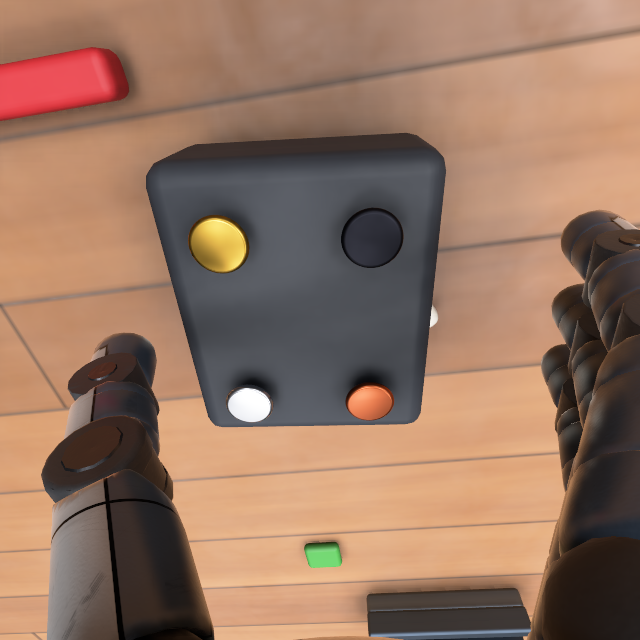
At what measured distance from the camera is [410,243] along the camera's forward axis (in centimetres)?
13.6

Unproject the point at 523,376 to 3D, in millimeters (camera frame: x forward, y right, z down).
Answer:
(242, 123, 34)

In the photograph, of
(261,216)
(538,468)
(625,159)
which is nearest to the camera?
(261,216)

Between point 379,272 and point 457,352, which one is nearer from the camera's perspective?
point 379,272

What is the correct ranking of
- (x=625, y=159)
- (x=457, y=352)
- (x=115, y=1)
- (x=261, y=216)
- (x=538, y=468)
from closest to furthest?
(x=261, y=216)
(x=115, y=1)
(x=625, y=159)
(x=457, y=352)
(x=538, y=468)

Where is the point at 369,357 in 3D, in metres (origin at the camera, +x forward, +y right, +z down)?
(0.161, 0.020, 0.015)

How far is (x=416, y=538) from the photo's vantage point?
333mm

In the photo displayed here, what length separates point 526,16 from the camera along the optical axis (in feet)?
0.499

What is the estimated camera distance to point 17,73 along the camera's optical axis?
151 millimetres

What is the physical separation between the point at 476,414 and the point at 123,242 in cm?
23.2

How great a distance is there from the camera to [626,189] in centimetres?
18.4

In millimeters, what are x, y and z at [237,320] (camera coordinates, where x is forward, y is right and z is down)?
(154, -32, 0)

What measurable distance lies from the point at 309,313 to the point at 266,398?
4.1 cm

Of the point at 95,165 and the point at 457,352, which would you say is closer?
the point at 95,165

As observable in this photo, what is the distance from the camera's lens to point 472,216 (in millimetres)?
192

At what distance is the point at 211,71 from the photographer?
0.539 ft

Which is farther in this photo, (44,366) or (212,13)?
(44,366)

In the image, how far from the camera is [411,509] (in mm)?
313

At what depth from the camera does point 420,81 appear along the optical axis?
164mm

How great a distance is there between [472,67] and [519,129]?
0.033m

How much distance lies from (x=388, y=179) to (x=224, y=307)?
74mm

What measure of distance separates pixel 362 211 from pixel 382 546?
0.316m

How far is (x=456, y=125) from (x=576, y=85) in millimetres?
48
